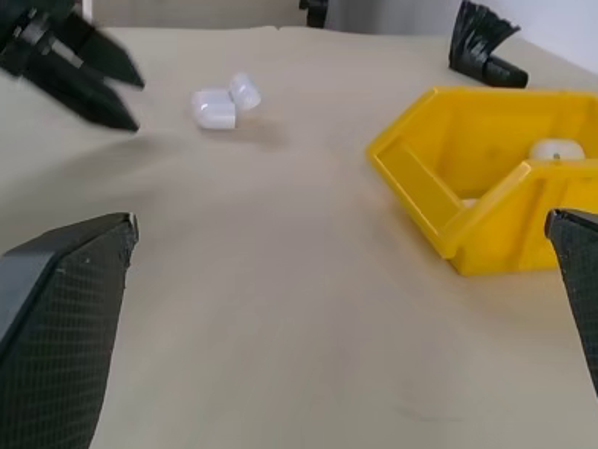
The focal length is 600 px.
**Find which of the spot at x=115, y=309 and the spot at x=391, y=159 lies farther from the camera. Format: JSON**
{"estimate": "spot at x=391, y=159"}

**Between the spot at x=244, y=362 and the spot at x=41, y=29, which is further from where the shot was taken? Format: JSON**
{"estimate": "spot at x=41, y=29"}

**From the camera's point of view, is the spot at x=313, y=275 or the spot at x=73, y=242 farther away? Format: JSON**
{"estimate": "spot at x=313, y=275"}

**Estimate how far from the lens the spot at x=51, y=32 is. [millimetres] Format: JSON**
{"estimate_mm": 358}

